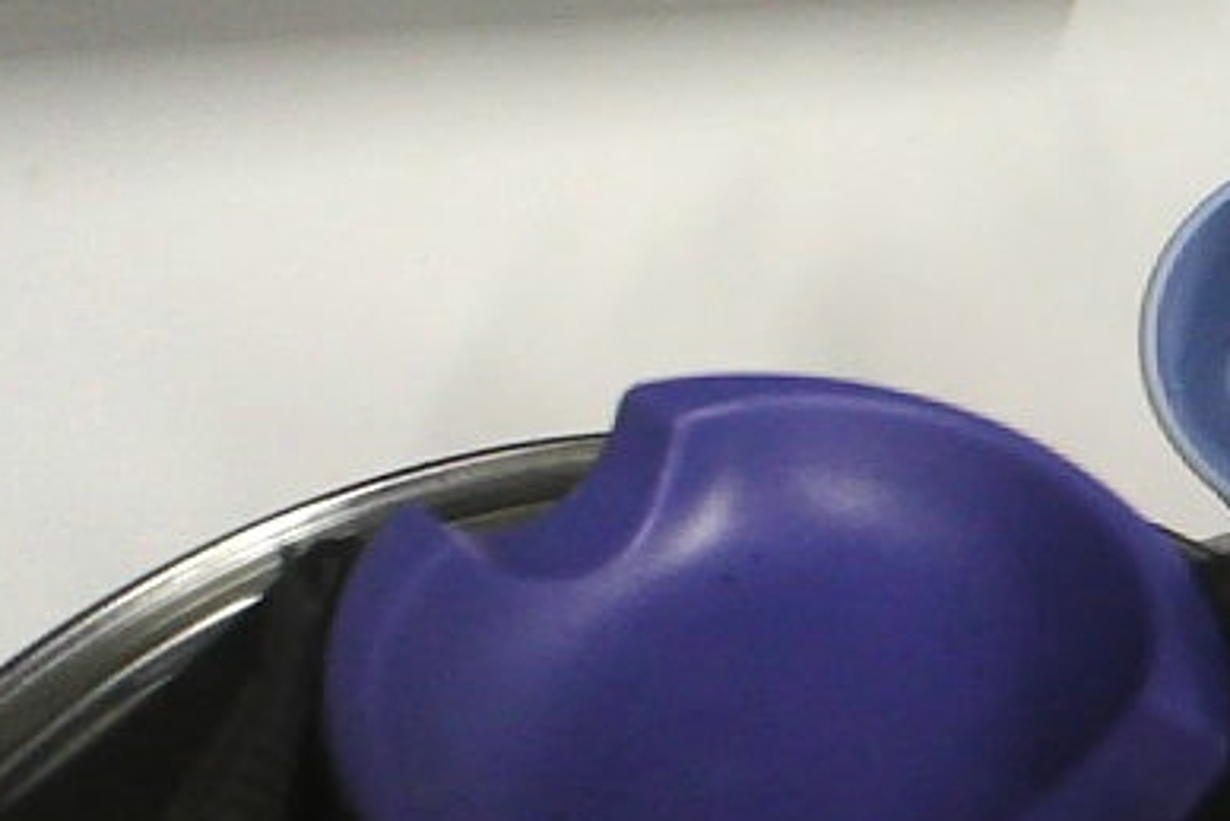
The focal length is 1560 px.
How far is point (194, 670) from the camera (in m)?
0.090
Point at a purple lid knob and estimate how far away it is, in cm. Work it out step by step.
Location: (819, 724)
Edges: (328, 705), (1228, 705)
Size in pixels = 1228 - 328 = 900 px
Actual size ≈ 5.6 cm
Distance = focal length * actual size / size in pixels = 1560 * 5.6 / 900 = 9.7 cm
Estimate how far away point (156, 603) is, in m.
0.179
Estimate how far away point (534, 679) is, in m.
0.103
